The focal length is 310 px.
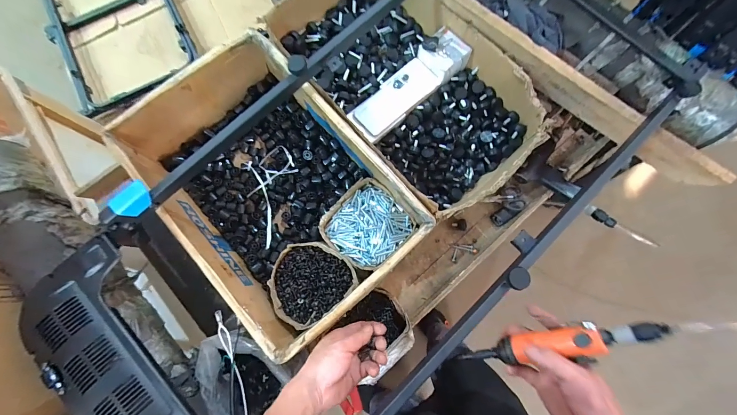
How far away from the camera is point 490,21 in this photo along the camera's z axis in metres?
0.612

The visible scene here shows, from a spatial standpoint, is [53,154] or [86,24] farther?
[86,24]

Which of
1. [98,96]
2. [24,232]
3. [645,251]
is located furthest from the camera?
[98,96]

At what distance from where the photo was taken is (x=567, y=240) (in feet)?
4.969

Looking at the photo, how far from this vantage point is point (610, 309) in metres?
1.335

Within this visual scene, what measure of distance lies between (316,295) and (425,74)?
529mm

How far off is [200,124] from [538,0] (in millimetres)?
754

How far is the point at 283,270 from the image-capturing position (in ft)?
2.018

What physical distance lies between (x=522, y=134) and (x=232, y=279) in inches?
26.18

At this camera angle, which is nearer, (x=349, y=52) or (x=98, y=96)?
(x=349, y=52)

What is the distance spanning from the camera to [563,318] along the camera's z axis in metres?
1.548

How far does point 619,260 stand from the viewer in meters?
1.297

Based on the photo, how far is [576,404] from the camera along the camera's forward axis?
1.290 ft

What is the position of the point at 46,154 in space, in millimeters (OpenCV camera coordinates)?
(-773, -127, 750)

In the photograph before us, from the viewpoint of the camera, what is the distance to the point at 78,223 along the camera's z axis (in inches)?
21.72

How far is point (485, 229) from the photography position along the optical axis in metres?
0.746

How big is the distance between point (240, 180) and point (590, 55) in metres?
0.764

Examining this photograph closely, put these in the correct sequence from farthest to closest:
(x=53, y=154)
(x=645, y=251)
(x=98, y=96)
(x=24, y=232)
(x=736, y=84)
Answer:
(x=98, y=96) > (x=645, y=251) > (x=53, y=154) > (x=736, y=84) > (x=24, y=232)

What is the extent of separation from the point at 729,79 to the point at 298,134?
0.859 metres

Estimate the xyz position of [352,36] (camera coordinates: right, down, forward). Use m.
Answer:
(-0.029, -0.303, 0.553)

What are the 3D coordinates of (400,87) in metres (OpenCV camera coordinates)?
(0.069, -0.260, 0.679)

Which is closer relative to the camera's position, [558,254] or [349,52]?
[349,52]

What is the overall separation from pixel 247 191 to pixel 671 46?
0.874m
